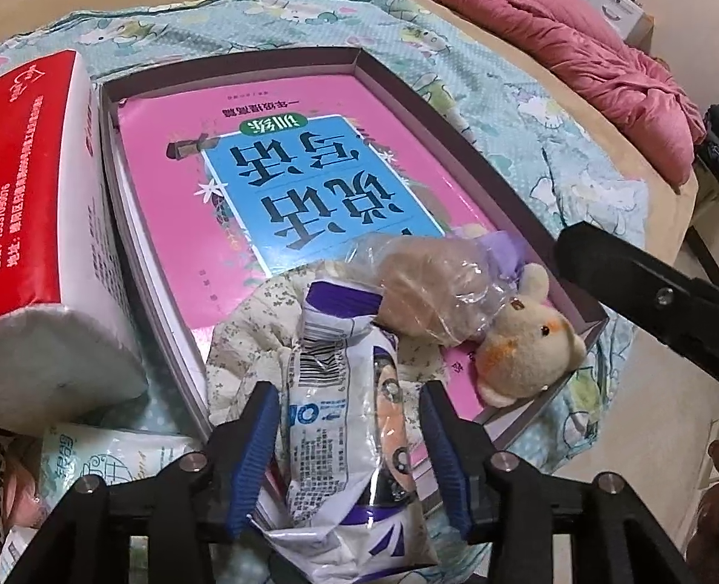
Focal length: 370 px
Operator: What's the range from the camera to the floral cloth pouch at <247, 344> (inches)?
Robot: The distance between the lens and the floral cloth pouch at <247, 344> is 5.2 inches.
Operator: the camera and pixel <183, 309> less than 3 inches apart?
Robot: no
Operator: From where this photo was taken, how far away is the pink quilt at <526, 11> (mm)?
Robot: From where the picture was taken, the pink quilt at <526, 11> is about 500 millimetres away.
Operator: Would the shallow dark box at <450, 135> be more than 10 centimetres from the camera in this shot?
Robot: yes
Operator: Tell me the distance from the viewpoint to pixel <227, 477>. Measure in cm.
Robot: The distance between the lens and pixel <227, 477> is 7.1 centimetres.
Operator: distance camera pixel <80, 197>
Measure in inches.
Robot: From the viewpoint of this photo, pixel <80, 197> is 4.0 inches away.
